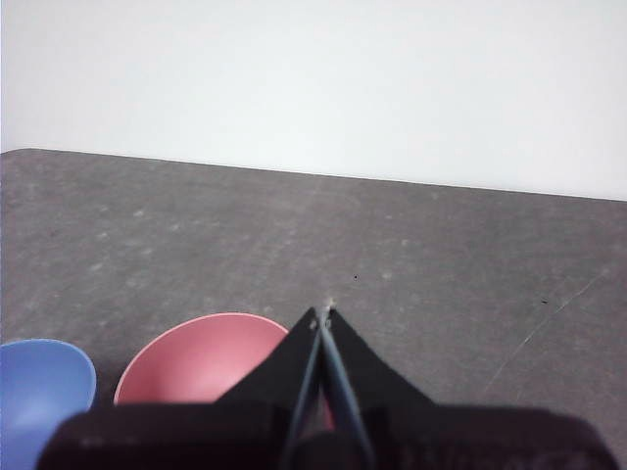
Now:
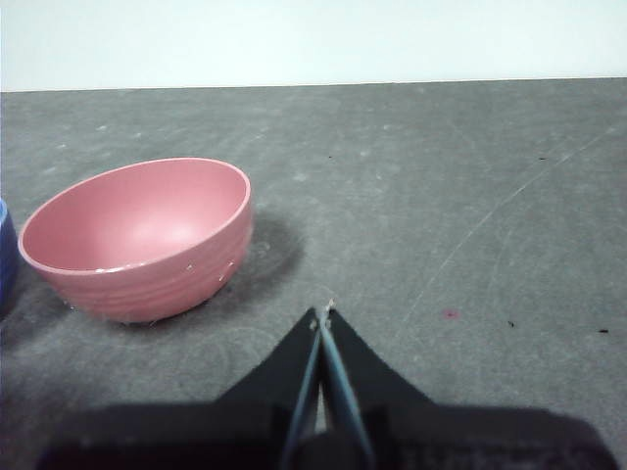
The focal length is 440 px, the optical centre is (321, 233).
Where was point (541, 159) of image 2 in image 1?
[543, 302]
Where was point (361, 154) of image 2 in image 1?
[384, 276]
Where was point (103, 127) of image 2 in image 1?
[140, 213]
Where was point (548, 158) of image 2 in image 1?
[550, 302]
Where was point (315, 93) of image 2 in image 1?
[337, 188]
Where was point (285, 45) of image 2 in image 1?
[311, 139]
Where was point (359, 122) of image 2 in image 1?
[379, 233]
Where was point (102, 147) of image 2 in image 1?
[142, 240]
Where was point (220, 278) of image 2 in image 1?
hidden
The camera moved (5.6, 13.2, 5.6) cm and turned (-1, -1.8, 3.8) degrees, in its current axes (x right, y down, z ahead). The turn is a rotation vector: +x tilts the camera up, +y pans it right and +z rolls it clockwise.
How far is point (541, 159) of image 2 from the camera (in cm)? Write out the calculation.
Same point in image 1: (543, 302)
Lens distortion: small
Corrected for the turn = (543, 302) rotated by (1, 1.8, -3.8) degrees = (564, 280)
Parallax in y = 280 − 159 = 121 px
Pixels from centre = 280 − 233 = 47 px
Depth = (focal length × move down − pixels from centre × move ahead) ÷ parallax = (440 × 13.2 − 47 × 5.6) ÷ 121 = (5808 − 263.2) ÷ 121 = 5544.8 ÷ 121 = 45.8 cm
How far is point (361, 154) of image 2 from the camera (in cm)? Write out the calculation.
Same point in image 1: (384, 276)
Lens distortion: small
Corrected for the turn = (384, 276) rotated by (1, 1.8, -3.8) degrees = (401, 264)
Parallax in y = 264 − 154 = 110 px
Pixels from centre = 264 − 233 = 31 px
Depth = (focal length × move down − pixels from centre × move ahead) ÷ parallax = (440 × 13.2 − 31 × 5.6) ÷ 110 = (5808 − 173.6) ÷ 110 = 5634.4 ÷ 110 = 51.2 cm
